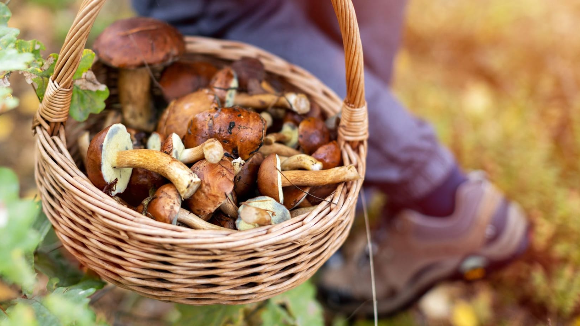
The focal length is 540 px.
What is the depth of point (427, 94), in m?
1.033
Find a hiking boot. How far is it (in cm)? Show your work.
Location: (428, 252)
Edges: (322, 297), (522, 211)
Size in the image = sqrt((522 - 322)**2 + (297 - 211)**2) = 218 px
Real size ~ 30.5 cm
Depth = focal length * real size / size in the image = 540 * 30.5 / 218 = 75.6 cm
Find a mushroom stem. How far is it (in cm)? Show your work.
Location: (160, 168)
Edges: (117, 152), (199, 184)
Size in the image = sqrt((199 - 117)**2 + (184 - 152)**2) = 88 px
Real size ~ 7.4 cm
Depth = focal length * real size / size in the image = 540 * 7.4 / 88 = 45.4 cm
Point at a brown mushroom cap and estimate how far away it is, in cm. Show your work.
Location: (139, 43)
Edges: (93, 45), (184, 42)
Size in the image = sqrt((184 - 93)**2 + (45 - 42)**2) = 91 px
Real size ~ 9.1 cm
Depth = focal length * real size / size in the image = 540 * 9.1 / 91 = 54.0 cm
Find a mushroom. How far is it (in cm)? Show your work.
Location: (124, 158)
Edges: (88, 152), (199, 181)
Size in the image = sqrt((199 - 88)**2 + (181 - 152)**2) = 115 px
Real size ~ 9.7 cm
Depth = focal length * real size / size in the image = 540 * 9.7 / 115 = 45.5 cm
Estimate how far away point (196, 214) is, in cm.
45.9
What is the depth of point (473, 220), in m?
0.724
